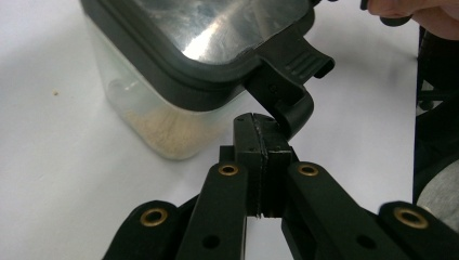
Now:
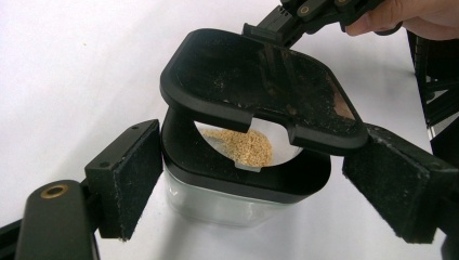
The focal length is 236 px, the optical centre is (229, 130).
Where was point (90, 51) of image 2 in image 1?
out of view
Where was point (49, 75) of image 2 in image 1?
out of view
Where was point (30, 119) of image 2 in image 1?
out of view
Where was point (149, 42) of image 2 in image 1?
out of view
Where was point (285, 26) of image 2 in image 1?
out of view
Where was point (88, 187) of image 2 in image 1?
on the gripper
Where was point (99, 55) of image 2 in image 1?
out of view
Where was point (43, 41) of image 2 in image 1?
out of view
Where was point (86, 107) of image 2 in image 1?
out of view
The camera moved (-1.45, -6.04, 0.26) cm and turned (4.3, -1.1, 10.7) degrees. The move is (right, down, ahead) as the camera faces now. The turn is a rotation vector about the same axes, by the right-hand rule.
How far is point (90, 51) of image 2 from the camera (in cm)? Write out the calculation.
Same point in image 1: out of view, so can't triangulate
Depth ≈ 21.3 cm
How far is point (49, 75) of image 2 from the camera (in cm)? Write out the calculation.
Same point in image 1: out of view, so can't triangulate
Depth ≈ 19.2 cm
